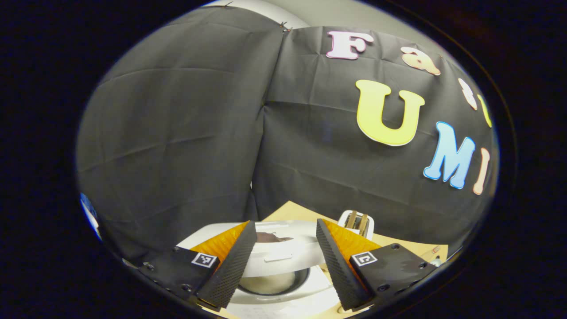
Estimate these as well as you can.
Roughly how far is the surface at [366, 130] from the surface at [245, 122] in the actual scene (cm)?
The distance is about 50.4 cm.
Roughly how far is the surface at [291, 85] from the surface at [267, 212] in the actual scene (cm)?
The distance is about 83.2 cm.
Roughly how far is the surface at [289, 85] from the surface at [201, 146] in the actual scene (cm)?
The distance is about 49.7 cm.
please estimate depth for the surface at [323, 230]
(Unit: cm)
Approximately 11.5 cm.
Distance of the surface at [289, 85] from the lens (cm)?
About 57.7 cm from the camera.
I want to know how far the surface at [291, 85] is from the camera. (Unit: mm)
573 mm, roughly.
